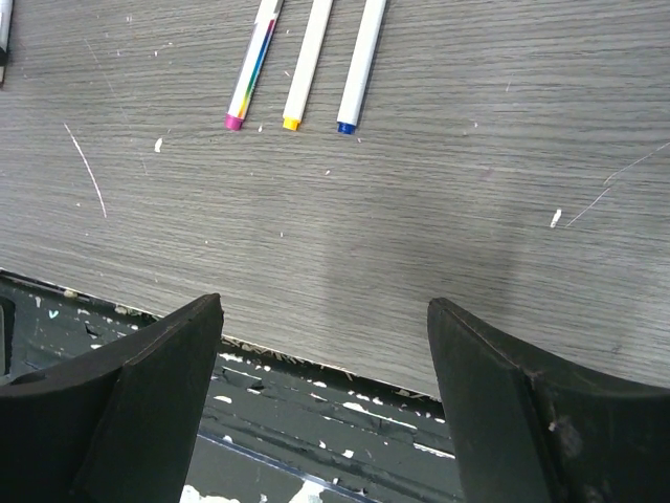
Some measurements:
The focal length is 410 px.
the yellow cap distance along gripper axis: 4.4 inches.
distance from fingertips to the white pen near (312, 51): 5.3 inches.
the yellow cap horizontal side vs hand: Left.
